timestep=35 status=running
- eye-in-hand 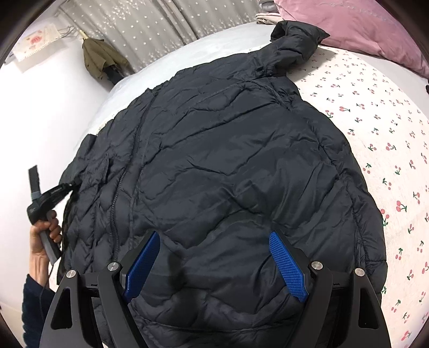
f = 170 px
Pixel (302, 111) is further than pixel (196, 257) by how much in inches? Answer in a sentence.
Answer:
The additional distance from the camera to pixel (302, 111), beyond pixel (196, 257), is 1.5 inches.
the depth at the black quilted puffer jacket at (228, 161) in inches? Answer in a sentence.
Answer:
The distance between the lens and the black quilted puffer jacket at (228, 161) is 6.1 inches.
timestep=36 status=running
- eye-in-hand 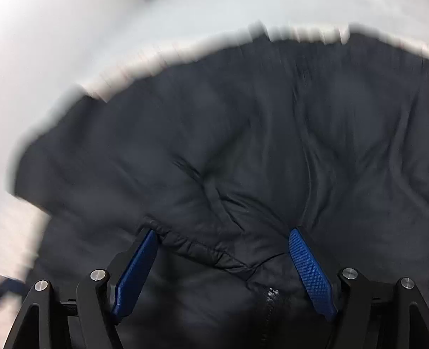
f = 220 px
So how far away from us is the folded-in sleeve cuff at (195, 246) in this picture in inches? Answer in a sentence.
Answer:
The folded-in sleeve cuff at (195, 246) lies at roughly 4.6 inches from the camera.
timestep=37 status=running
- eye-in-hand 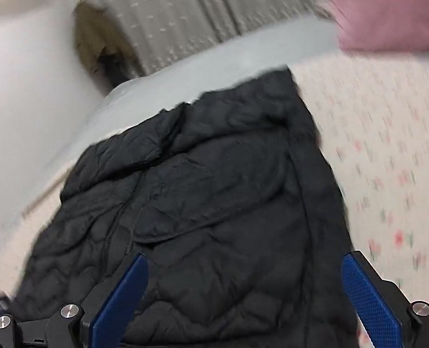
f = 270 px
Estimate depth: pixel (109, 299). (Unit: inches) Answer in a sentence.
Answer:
The depth of pixel (109, 299) is 3.0 inches.
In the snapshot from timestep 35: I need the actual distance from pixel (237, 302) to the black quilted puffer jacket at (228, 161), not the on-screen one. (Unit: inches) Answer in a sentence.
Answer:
The straight-line distance between pixel (237, 302) and the black quilted puffer jacket at (228, 161) is 4.8 inches.
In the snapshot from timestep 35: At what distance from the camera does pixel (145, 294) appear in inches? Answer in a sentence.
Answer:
In camera coordinates, pixel (145, 294) has a depth of 4.9 inches.
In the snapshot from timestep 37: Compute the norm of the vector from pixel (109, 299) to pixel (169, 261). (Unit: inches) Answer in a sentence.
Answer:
The direct distance between pixel (109, 299) and pixel (169, 261) works out to 6.9 inches.
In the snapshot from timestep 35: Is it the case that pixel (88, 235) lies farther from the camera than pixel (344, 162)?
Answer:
yes
